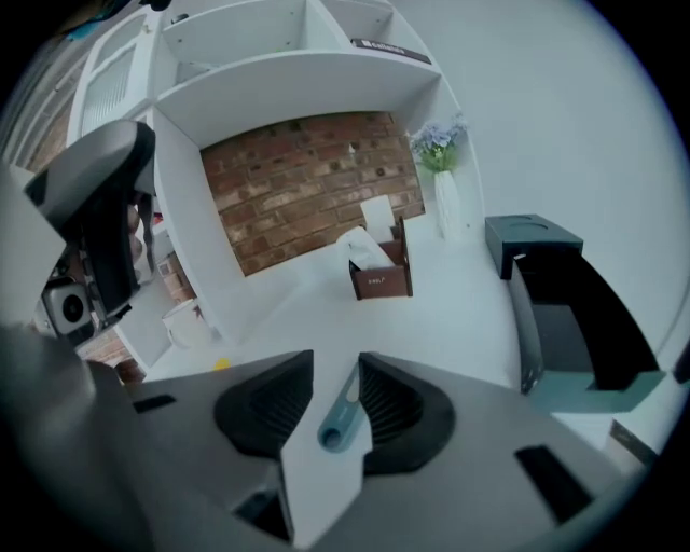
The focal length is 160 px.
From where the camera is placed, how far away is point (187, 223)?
22.8 centimetres

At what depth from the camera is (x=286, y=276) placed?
0.487m

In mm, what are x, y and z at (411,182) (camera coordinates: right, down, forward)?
(320, -391, 604)

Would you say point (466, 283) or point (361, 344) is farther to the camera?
point (466, 283)

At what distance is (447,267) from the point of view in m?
0.310

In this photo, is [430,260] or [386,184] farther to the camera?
[386,184]

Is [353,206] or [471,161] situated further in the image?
[353,206]

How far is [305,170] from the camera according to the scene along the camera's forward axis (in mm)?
492

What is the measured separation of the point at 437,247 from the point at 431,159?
0.256m

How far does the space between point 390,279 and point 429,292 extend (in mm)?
74

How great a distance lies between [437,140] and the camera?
0.315 m

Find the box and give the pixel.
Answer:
[527,245]

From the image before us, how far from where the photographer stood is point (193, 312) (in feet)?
0.806

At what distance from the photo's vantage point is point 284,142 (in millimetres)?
446

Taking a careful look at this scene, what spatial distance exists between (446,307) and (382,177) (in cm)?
55.7

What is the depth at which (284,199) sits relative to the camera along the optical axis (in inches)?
19.70

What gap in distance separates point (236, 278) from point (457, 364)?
0.471m

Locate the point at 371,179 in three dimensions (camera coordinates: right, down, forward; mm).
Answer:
(133, -360, 559)
